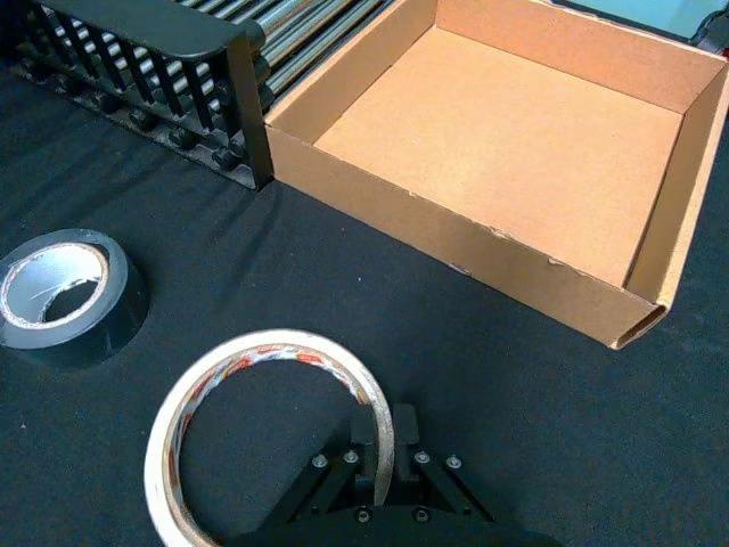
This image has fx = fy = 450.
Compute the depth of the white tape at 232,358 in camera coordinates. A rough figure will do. 19 cm
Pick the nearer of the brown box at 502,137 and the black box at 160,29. the black box
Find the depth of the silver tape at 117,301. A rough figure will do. 19 cm
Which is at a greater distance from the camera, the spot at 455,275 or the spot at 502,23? the spot at 502,23
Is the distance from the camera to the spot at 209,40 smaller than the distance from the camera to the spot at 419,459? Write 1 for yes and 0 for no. 0
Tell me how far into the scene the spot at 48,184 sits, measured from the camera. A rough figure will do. 25 cm
